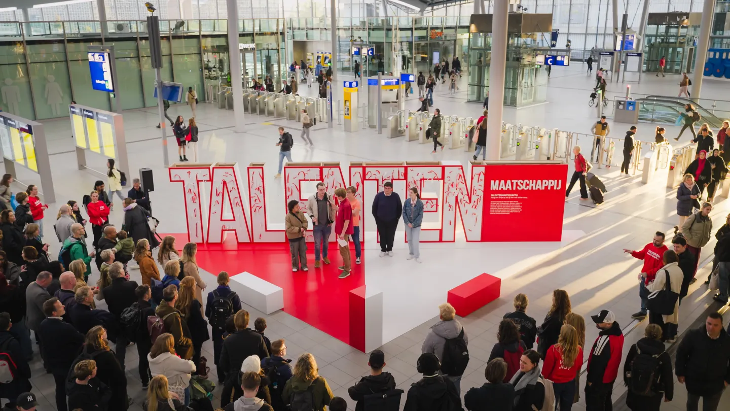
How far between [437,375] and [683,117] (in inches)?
840

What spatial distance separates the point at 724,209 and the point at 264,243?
1048cm

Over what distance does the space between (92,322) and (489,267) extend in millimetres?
6840

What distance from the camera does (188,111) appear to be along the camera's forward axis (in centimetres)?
2922

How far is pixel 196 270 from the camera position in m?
7.95

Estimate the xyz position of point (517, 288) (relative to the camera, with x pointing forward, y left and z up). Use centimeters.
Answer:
(993, -257, -140)

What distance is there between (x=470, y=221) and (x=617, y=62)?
32702mm

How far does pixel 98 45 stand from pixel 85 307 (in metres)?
25.1

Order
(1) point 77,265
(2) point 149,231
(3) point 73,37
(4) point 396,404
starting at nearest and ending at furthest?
1. (4) point 396,404
2. (1) point 77,265
3. (2) point 149,231
4. (3) point 73,37

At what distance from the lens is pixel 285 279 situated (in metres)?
10.4

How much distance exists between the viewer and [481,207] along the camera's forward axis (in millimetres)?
11820

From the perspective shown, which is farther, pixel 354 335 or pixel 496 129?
pixel 496 129

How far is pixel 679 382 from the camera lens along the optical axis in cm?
723

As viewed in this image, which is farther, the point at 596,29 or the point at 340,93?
the point at 596,29

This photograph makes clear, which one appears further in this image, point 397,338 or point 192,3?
point 192,3

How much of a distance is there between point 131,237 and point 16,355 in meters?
3.87

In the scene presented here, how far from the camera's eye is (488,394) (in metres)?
5.00

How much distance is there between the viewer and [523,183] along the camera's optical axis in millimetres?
11672

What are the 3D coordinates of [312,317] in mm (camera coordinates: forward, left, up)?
(9047, 814, -1718)

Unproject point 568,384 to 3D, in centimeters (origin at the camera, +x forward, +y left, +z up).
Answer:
(591, -204, -180)

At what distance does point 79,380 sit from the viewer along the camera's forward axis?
5.21 m

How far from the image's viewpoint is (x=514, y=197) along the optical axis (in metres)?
11.8

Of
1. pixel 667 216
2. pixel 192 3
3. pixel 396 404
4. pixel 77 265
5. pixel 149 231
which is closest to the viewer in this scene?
pixel 396 404
